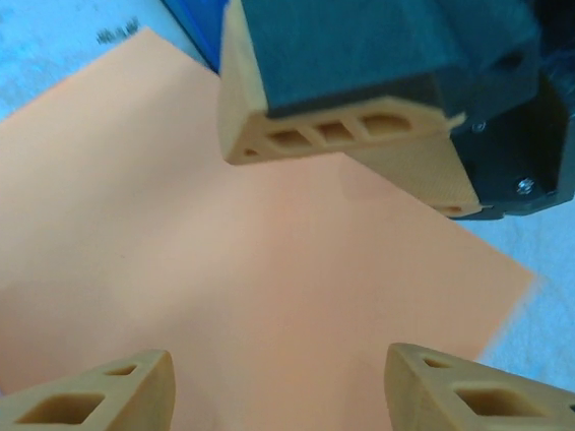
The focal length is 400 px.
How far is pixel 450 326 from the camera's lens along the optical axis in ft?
0.63

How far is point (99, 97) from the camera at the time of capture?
0.795ft

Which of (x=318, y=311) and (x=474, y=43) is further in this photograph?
(x=318, y=311)

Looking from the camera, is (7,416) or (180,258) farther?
(180,258)

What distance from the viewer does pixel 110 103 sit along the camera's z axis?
0.24m

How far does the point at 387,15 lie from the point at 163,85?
0.21 meters

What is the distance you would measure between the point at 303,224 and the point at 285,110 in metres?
0.14

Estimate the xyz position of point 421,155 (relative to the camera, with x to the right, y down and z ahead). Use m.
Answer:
(0.047, -0.021, 0.142)

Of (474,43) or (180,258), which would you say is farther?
(180,258)

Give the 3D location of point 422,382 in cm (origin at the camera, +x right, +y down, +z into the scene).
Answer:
(2.5, 3.1, 7.3)

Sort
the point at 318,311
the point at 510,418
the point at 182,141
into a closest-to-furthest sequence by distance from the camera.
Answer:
the point at 510,418 < the point at 318,311 < the point at 182,141

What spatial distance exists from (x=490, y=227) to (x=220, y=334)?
15.1cm

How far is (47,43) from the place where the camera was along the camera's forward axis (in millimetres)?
259

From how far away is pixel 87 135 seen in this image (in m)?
0.23

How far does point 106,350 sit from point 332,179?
14.5cm

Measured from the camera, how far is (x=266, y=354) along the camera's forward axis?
0.605 ft

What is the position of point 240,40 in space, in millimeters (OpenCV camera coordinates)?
(-10, -36, 81)

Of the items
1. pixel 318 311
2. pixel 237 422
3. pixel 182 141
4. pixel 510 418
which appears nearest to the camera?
pixel 510 418

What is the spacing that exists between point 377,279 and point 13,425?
0.17 metres

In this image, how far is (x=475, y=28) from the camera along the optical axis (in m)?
0.06

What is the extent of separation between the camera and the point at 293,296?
19.6 centimetres

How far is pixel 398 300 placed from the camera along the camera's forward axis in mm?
197
